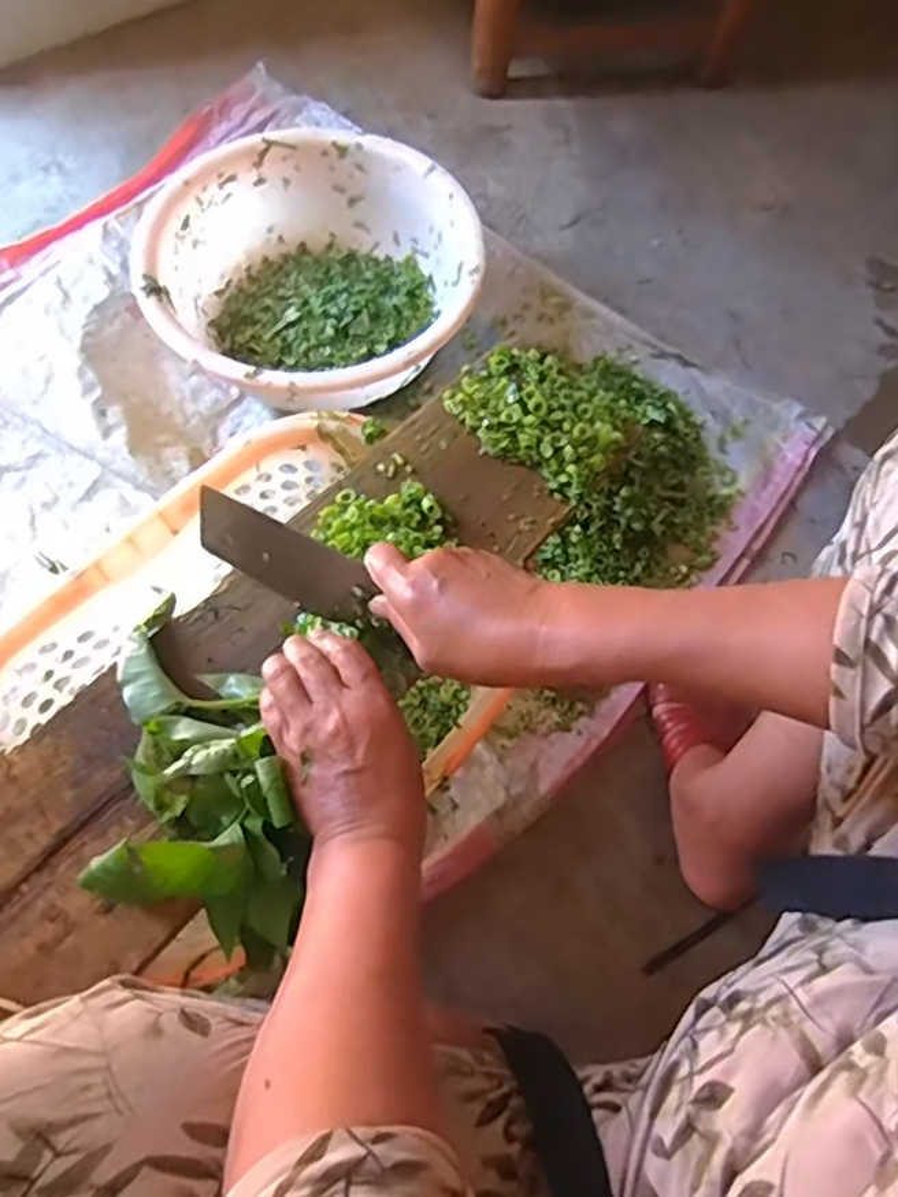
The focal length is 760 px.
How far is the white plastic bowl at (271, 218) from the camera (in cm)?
86.1
